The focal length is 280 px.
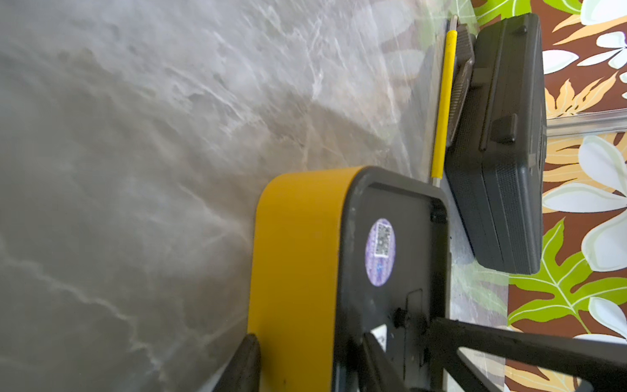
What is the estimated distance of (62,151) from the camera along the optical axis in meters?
0.065

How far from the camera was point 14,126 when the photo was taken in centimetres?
5.9

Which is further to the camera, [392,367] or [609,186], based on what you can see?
[609,186]

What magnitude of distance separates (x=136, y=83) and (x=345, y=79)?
10.3cm

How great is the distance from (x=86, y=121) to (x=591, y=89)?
29.58 inches

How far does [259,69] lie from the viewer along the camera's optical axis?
108 mm

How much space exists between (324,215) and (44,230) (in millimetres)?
67

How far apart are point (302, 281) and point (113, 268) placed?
5.1 centimetres

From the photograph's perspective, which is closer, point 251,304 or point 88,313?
point 88,313

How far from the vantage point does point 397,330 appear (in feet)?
0.381

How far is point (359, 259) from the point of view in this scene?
0.093 m

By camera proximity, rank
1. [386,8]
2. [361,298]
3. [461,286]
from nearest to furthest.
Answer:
[361,298] < [386,8] < [461,286]

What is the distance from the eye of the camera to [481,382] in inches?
5.25

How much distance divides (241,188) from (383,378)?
0.231 ft

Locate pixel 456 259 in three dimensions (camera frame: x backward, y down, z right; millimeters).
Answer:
(-309, 64, 152)

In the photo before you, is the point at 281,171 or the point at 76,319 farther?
the point at 281,171

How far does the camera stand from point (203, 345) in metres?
0.092

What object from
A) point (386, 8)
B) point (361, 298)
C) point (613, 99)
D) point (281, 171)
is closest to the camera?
point (361, 298)

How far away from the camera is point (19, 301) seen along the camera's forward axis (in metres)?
0.060

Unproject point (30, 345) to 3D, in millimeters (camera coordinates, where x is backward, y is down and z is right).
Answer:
(-61, 31, -63)

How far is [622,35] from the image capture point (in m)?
0.416

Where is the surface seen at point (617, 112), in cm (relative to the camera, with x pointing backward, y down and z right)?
(-57.6, -15.6, 60.4)

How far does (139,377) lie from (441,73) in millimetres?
299
